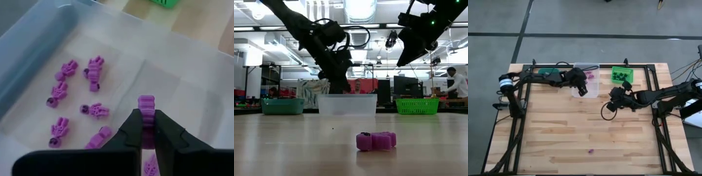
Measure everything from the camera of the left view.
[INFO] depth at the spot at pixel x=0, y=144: 20 cm
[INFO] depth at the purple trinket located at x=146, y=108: 10 cm
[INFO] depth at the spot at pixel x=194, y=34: 22 cm
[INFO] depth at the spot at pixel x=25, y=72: 22 cm
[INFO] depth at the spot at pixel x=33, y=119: 20 cm
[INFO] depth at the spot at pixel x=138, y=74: 21 cm
